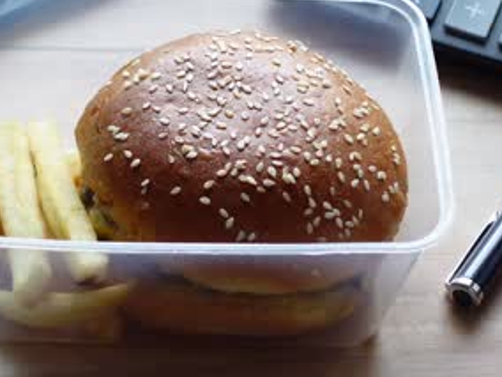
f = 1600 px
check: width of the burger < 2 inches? Nope.
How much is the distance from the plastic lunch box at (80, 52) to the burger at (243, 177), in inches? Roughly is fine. Approximately 4 inches.
